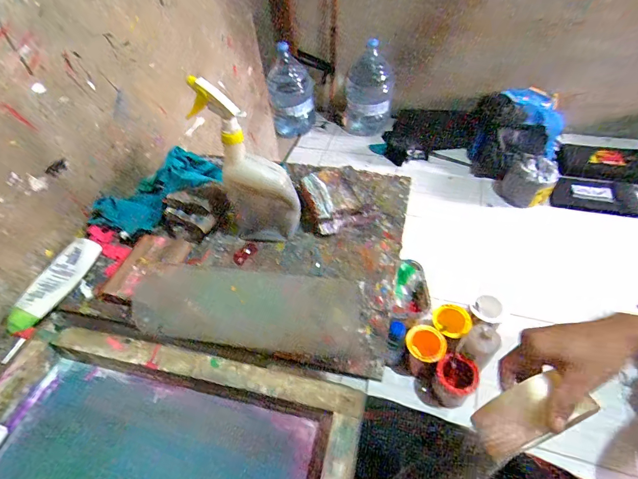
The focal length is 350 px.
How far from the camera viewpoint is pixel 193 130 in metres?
0.902

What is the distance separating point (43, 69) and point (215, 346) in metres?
0.497

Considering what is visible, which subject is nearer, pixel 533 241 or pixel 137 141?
pixel 137 141

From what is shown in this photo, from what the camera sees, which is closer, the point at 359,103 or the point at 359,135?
the point at 359,103

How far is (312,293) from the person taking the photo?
21.19 inches

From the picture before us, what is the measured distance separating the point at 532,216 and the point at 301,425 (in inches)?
55.18

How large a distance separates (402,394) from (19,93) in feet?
3.629

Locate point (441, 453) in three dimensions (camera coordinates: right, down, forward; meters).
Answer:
(0.162, 0.283, 0.462)

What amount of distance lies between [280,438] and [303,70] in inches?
65.48

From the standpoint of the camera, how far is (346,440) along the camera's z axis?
0.374 meters

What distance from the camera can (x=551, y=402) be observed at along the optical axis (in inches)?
13.43

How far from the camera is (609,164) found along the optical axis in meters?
1.418

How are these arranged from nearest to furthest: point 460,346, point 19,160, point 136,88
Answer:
point 19,160
point 136,88
point 460,346

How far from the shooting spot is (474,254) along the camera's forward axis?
5.243ft

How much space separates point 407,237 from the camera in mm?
1544

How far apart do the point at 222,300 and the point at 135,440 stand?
0.201 m

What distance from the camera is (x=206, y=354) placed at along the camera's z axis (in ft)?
1.488

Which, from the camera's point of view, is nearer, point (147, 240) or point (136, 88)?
point (147, 240)

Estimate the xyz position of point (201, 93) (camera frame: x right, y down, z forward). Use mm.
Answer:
(-155, -193, 463)

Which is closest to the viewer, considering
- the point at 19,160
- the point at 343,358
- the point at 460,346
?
the point at 343,358

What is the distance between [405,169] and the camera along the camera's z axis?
1676mm

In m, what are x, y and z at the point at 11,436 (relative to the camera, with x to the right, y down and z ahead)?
(-0.382, 0.244, 0.435)

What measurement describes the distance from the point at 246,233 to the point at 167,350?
0.793 ft
